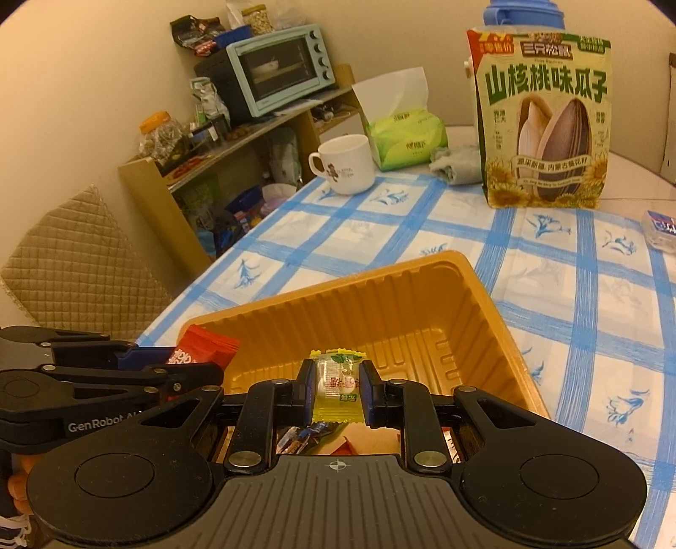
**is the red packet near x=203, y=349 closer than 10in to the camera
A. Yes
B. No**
A

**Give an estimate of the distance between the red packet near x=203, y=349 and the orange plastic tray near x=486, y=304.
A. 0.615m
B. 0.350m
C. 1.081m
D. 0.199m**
D

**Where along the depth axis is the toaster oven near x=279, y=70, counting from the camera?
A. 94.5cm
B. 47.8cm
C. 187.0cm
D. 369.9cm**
A

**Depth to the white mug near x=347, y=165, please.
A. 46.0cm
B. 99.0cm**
A

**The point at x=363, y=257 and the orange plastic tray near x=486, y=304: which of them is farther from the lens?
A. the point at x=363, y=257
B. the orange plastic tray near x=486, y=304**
A

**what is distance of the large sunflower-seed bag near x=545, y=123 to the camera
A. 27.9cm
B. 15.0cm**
A

